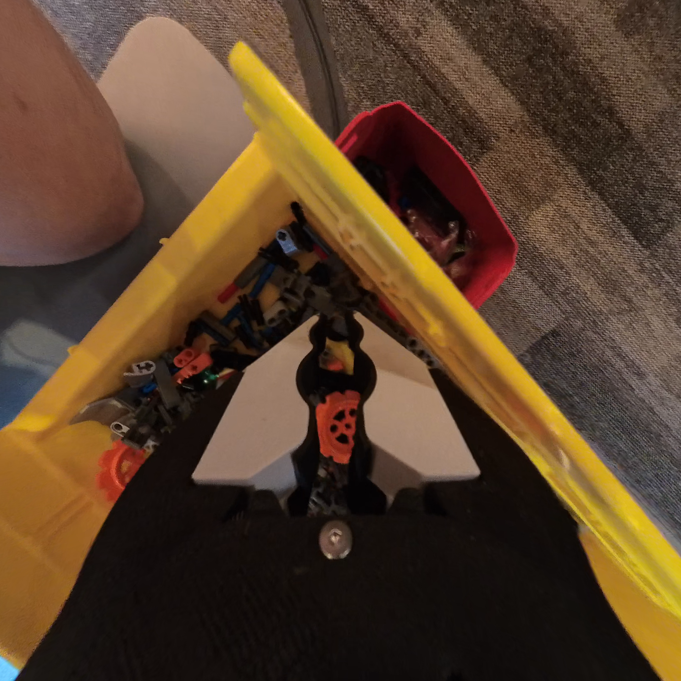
| farther from lens, point (x=190, y=155) or point (x=52, y=117) | point (x=190, y=155) |
| point (x=201, y=158) → point (x=52, y=117) length | 0.080m |
| point (x=201, y=158) depth value | 0.163m |
